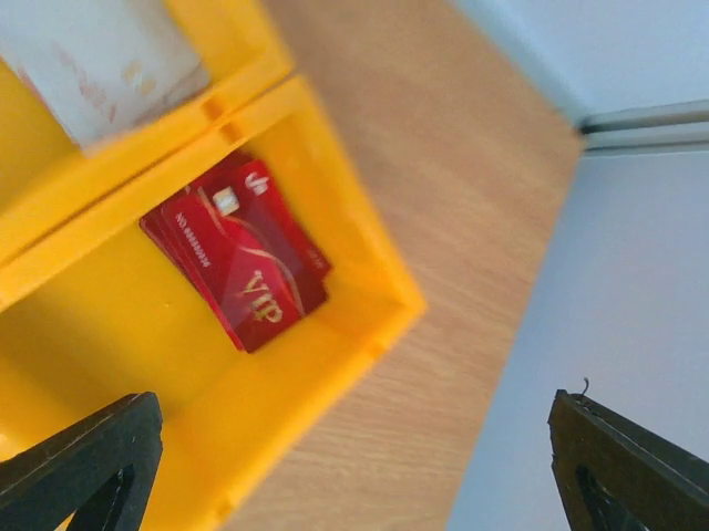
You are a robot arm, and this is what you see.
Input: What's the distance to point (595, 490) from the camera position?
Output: 8.1 cm from the camera.
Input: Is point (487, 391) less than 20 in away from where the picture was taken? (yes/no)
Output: yes
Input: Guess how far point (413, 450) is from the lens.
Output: About 33.1 cm from the camera.
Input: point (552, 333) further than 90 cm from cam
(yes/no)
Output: no
